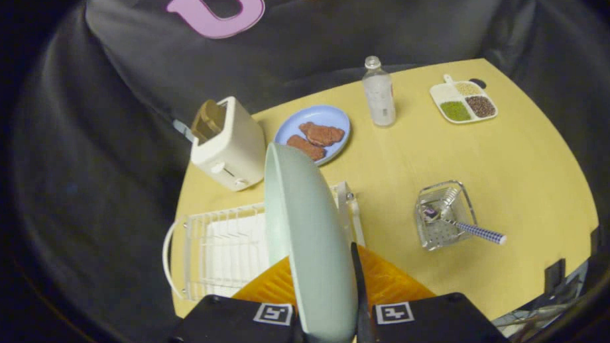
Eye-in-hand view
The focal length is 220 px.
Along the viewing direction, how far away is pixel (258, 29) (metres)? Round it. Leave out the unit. 0.55
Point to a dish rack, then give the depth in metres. (219, 247), 0.49 m
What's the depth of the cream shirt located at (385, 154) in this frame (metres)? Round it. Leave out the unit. Not visible
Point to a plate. (309, 235)
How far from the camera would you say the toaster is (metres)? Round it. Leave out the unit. 0.43
